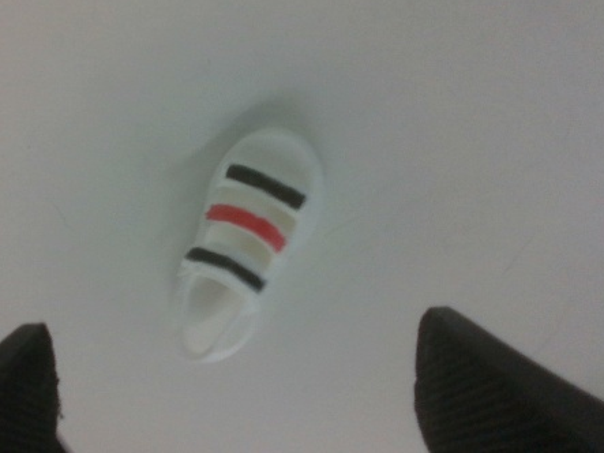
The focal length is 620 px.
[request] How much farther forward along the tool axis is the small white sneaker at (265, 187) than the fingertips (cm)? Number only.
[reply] 17.8
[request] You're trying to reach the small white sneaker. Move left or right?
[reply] right
